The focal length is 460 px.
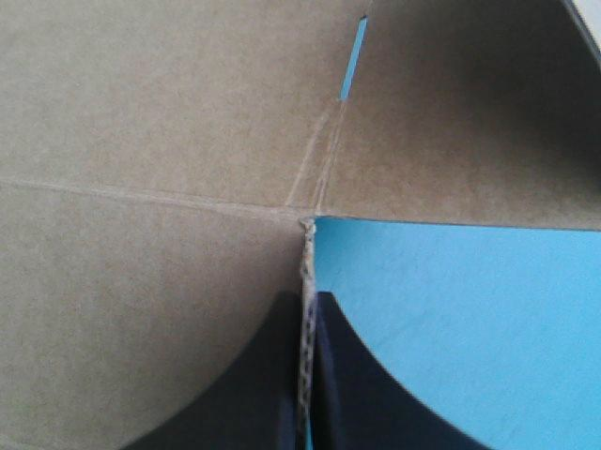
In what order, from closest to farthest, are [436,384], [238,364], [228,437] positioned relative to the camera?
[228,437]
[238,364]
[436,384]

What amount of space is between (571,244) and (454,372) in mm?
139

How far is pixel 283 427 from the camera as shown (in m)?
0.065

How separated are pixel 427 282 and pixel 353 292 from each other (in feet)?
0.186

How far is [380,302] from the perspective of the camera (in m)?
0.334

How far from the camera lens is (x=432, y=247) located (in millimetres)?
346

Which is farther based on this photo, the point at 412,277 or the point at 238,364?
the point at 412,277

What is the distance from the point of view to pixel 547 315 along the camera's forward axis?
35.3cm

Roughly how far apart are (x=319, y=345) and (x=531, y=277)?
316 millimetres

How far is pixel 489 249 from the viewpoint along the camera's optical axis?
0.353 metres

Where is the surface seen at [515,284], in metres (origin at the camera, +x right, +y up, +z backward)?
(0.162, -0.061, -0.352)

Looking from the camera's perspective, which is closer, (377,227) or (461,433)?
(461,433)

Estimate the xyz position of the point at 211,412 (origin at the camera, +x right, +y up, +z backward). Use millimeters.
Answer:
(-13, -31, -68)

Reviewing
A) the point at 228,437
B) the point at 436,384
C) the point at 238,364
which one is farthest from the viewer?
the point at 436,384

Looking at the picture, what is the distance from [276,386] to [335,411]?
0.011 meters

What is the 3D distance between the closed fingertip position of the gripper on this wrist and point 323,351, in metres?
0.034

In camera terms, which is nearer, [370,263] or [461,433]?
[461,433]

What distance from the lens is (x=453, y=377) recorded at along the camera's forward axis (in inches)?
13.14

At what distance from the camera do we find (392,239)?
0.342 m

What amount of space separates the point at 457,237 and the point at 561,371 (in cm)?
12.5

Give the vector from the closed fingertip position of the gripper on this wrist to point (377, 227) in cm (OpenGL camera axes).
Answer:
(5.6, 1.4, -21.9)

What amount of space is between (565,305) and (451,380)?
0.109m

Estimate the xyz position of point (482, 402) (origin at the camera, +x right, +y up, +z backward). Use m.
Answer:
(0.130, -0.143, -0.334)

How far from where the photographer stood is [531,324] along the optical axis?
35.0 centimetres

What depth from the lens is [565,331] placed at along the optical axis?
35.3cm

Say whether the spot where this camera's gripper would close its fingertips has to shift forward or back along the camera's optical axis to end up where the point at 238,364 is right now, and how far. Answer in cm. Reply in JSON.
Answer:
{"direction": "back", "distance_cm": 3.8}
